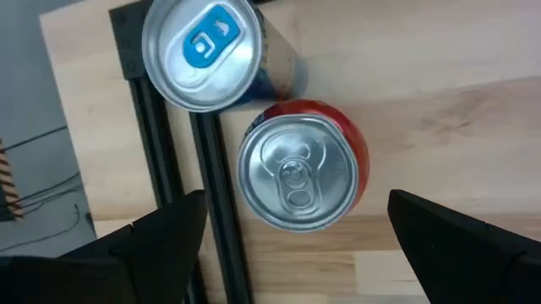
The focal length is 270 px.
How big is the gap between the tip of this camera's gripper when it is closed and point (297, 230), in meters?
0.023

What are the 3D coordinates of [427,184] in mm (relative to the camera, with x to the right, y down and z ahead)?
(127, 24, 224)

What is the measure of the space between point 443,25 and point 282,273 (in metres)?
0.253

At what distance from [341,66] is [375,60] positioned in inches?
1.04

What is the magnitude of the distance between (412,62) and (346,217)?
0.455 feet

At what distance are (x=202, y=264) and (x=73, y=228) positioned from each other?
61.84 inches

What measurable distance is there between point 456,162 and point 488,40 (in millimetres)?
92

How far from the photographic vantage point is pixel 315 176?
0.394 feet

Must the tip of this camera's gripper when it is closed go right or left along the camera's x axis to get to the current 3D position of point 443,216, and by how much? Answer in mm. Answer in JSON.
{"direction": "right", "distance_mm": 39}

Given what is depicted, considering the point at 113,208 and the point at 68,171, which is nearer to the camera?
the point at 113,208

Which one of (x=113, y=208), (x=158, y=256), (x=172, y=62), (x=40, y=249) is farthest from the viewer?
(x=40, y=249)

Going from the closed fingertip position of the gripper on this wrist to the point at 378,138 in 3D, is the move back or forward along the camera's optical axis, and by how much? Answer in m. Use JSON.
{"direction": "forward", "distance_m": 0.117}

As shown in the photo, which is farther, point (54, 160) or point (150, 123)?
point (54, 160)

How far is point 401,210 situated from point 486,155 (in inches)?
6.47

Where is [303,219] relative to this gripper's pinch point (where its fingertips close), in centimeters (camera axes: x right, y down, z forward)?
(0.4, 1.0, 1.5)

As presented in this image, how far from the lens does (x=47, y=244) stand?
1525 millimetres

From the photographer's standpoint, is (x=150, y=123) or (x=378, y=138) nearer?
(x=378, y=138)

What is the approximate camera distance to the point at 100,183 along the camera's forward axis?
295 mm

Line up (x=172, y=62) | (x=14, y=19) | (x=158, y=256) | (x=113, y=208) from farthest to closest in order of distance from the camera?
(x=14, y=19), (x=113, y=208), (x=172, y=62), (x=158, y=256)

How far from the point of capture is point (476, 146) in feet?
0.690

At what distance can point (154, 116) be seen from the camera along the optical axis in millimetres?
251

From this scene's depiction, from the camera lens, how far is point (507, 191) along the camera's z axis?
0.691 ft

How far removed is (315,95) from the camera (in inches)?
9.14

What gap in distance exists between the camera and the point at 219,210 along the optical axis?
0.264 metres

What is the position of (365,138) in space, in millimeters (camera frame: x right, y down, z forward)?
(77, -13, 228)

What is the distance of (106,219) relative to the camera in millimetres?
303

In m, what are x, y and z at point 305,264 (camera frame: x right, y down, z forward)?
(0.031, 0.106, 0.262)
